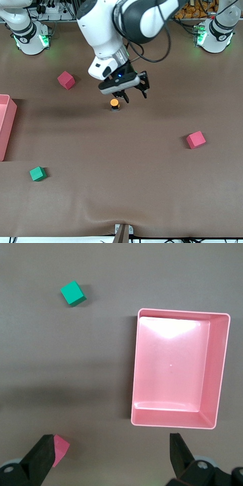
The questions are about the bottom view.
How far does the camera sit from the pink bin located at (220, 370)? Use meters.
0.541
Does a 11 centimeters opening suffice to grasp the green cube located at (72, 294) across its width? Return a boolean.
True
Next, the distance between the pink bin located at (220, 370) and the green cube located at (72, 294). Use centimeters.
46.2
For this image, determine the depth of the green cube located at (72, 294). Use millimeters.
544
